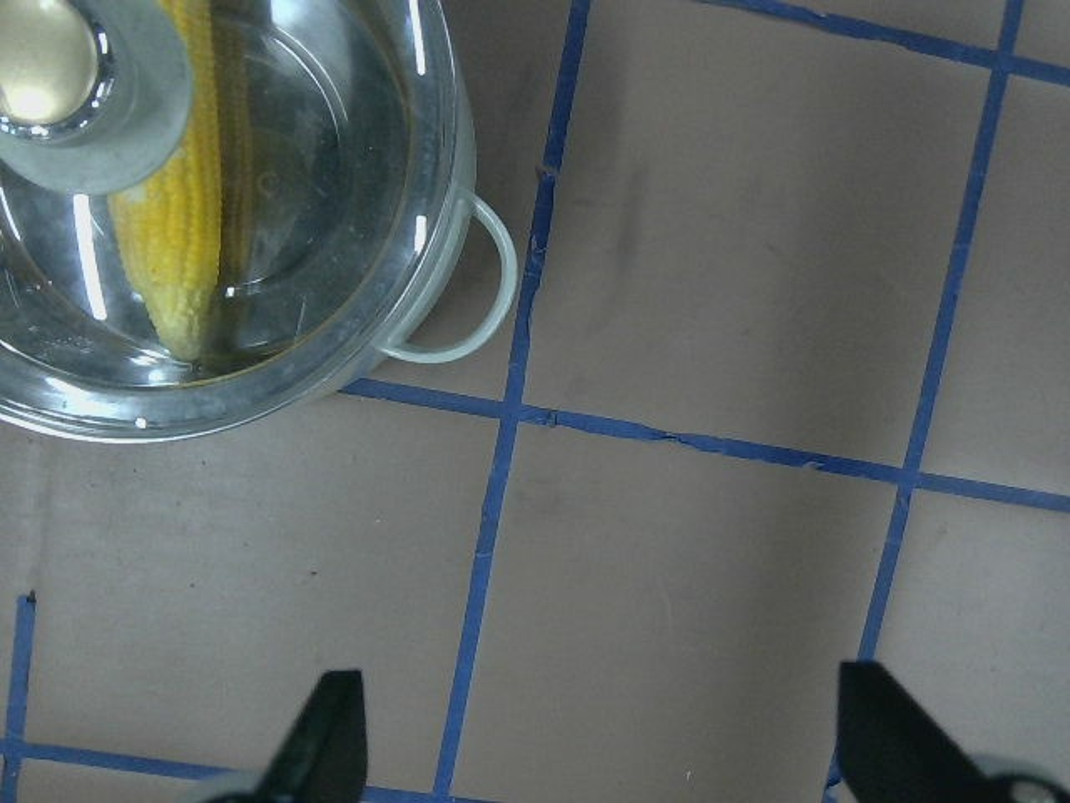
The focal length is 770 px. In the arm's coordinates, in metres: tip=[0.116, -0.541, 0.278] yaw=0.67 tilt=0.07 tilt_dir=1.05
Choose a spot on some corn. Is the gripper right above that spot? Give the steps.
Corn: pixel (164, 218)
Spot straight below the gripper: (531, 471)
Error right in the picture ≈ -0.155 m
Error up in the picture ≈ 0.127 m
Picture right, in the arm's axes = (cos(yaw), sin(yaw)) = (cos(0.67), sin(0.67)) = (0.784, 0.621)
Picture up, in the arm's axes = (-sin(yaw), cos(yaw)) = (-0.621, 0.784)
Move = error right × picture right + error up × picture up = -0.155 × (0.784, 0.621) + 0.127 × (-0.621, 0.784) = (-0.200, 0.003) m
New position = tip + move = (0.116, -0.541) + (-0.200, 0.003) = (-0.084, -0.538) m
Length of the move = √((-0.200)² + 0.003²) = 0.200 m
Lined up (within 0.02 m)? 0.200 ≥ 0.02, so no
